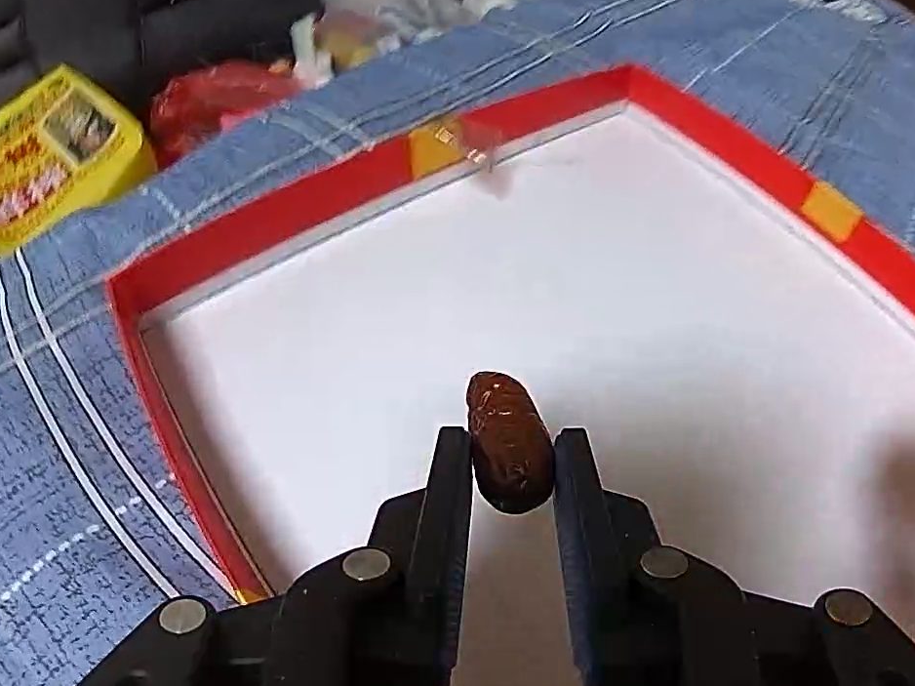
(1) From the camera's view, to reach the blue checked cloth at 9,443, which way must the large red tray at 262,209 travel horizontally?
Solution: left
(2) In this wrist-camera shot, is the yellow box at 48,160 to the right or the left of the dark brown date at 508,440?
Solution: left
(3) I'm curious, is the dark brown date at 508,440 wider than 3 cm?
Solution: no
